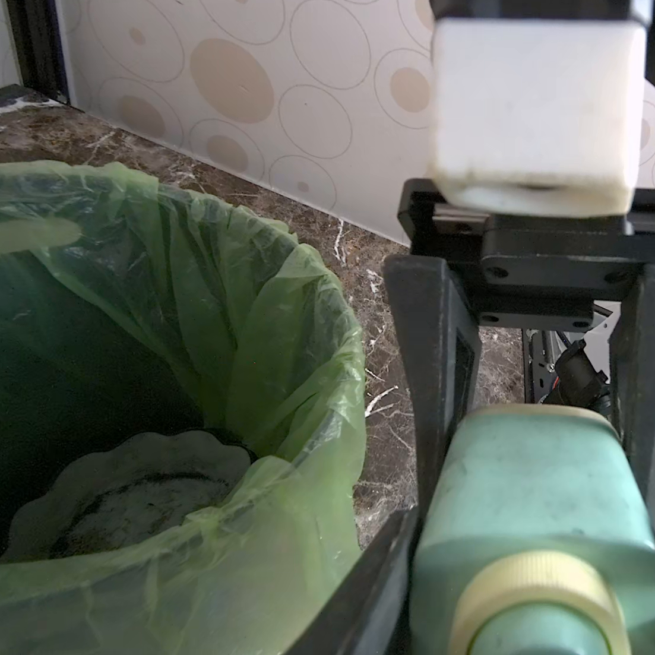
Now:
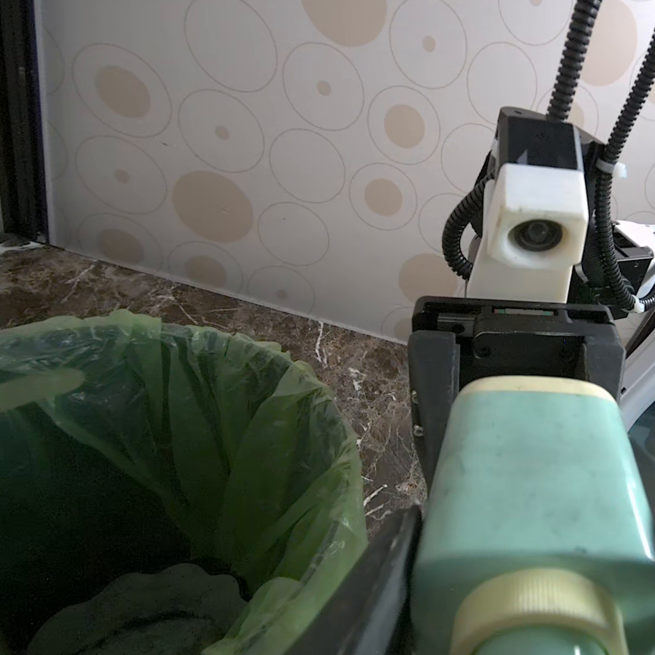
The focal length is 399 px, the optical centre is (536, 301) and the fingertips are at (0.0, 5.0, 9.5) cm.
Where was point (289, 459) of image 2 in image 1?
[294, 344]
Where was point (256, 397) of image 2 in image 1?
[262, 277]
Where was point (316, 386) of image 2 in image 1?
[321, 272]
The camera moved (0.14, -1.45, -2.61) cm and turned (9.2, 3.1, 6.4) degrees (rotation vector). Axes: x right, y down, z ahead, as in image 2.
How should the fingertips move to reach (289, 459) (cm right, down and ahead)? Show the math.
Same point in image 1: (294, 344)
Lens distortion: small
With the camera's turn undone = (294, 344) rotated by (-9.2, -3.1, -6.4) degrees = (264, 444)
Parallax in x = 264 - 289 = -25 px
Pixels from centre = 264 - 536 = -272 px
Depth = (focal length * move right - pixels from centre * move ahead) / parallax = (399 * 0.14 - (-272) * (-2.61)) / (-25) = (55.86 - 709.92) / (-25) = -654.06 / (-25) = 26.2 cm
Right of the camera ~ -16.3 cm
Down from the camera ~ 9.7 cm
From the fingertips = (right, down, depth) - fingertips = (-16.3, 9.7, 26.2) - (0.0, 5.0, 9.5) = (-16.3, 4.7, 16.7) cm
Between the fingers? no
